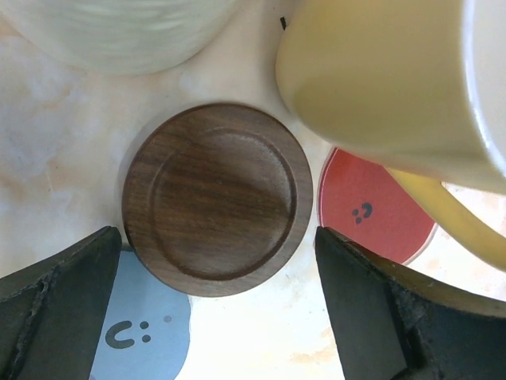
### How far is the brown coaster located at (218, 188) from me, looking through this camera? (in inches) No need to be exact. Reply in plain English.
Roughly 6 in.

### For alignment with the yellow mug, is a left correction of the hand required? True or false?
False.

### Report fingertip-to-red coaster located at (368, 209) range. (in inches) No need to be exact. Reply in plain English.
I'd put it at 4 in.

